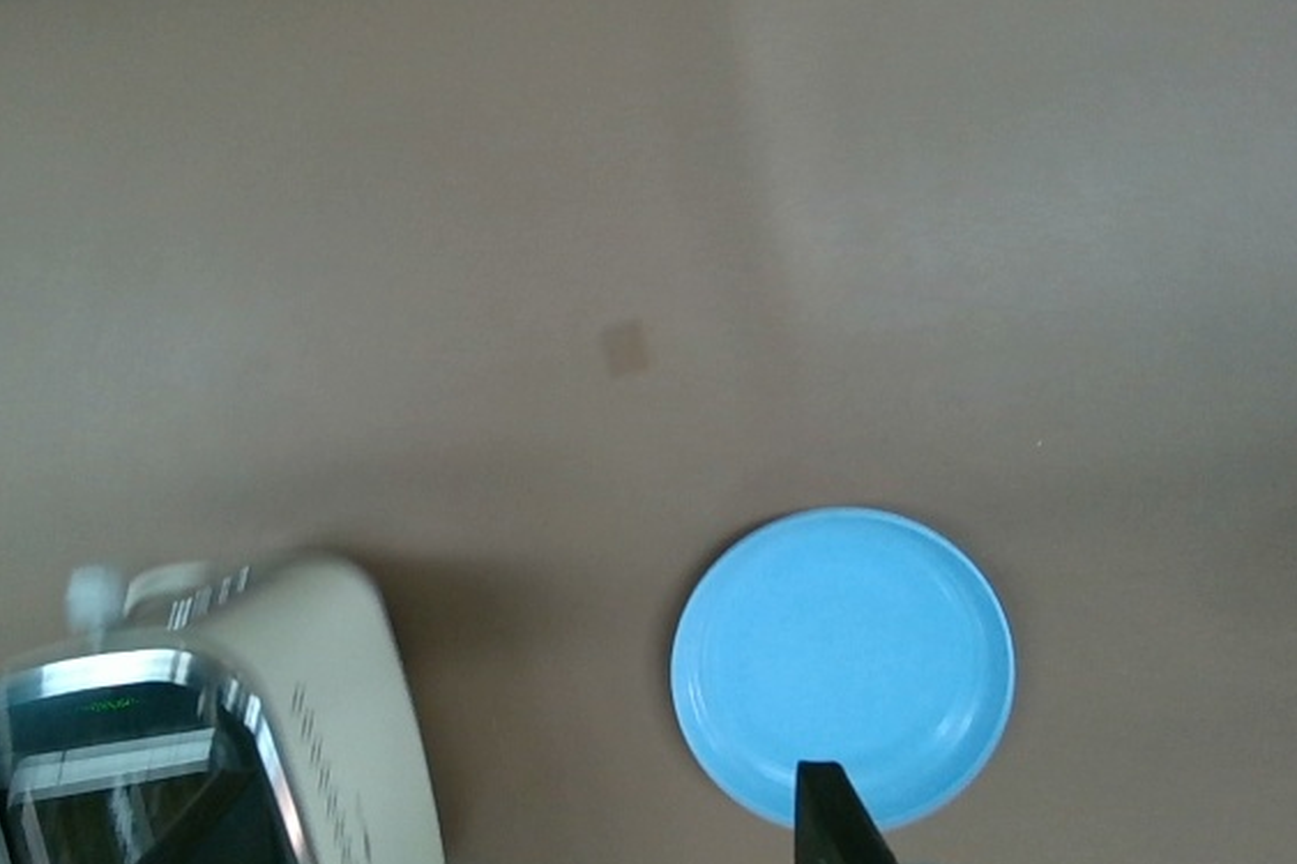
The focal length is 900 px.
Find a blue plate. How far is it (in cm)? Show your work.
Position in the image: (846, 639)
Edges: (671, 668), (1014, 668)
Span in the image = 1014 − 671 = 343 px
Actual span ≈ 19.8 cm
Distance = focal length × actual span ÷ span in the image = 900 × 19.8 ÷ 343 = 52.0 cm
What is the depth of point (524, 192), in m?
0.52
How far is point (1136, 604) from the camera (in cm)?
52.3
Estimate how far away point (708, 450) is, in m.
0.53
